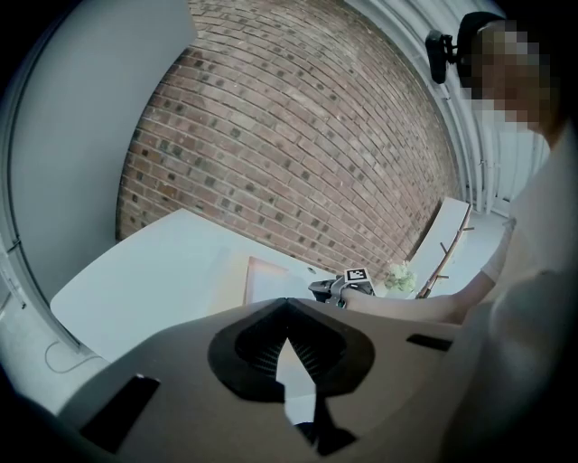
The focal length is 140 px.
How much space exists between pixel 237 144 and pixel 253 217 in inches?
13.29

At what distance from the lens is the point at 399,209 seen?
2.772ft

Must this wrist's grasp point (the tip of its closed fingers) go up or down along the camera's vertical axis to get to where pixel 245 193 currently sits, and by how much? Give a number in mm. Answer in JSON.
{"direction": "up", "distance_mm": 224}

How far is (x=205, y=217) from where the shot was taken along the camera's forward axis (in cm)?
58.8

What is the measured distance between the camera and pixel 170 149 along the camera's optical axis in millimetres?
434

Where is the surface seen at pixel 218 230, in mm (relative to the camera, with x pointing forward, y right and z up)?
(578, -312, 2)

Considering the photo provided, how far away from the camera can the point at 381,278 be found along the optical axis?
44.13 inches

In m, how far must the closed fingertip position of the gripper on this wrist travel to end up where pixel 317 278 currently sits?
0.63

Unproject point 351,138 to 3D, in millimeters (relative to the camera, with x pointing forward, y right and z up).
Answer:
(591, 335, 477)

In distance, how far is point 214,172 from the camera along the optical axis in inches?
20.70

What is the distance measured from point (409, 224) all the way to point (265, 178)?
1.22 metres

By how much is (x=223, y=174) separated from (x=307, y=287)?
609 millimetres

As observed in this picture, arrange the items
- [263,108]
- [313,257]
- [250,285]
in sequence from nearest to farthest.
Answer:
[250,285] → [263,108] → [313,257]

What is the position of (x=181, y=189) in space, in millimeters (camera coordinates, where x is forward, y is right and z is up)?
(513, -475, 186)

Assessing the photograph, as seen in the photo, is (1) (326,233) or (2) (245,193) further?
(1) (326,233)

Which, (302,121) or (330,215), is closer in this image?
(302,121)

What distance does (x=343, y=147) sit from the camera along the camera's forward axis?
0.60 metres

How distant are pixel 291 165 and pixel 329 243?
49.6cm

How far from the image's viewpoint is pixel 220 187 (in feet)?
1.83

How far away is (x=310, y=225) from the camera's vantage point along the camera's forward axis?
732mm

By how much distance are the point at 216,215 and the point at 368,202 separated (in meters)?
0.86

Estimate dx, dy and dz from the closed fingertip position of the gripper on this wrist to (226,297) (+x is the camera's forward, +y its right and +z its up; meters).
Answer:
(0.147, -0.136, -0.089)

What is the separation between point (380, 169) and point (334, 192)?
0.35 metres

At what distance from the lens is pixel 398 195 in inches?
31.35

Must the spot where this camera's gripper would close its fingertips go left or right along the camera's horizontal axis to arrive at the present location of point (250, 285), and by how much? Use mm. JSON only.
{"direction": "left", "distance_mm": 120}

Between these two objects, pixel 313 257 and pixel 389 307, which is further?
pixel 313 257

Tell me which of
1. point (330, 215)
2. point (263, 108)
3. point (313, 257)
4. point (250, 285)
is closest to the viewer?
point (250, 285)
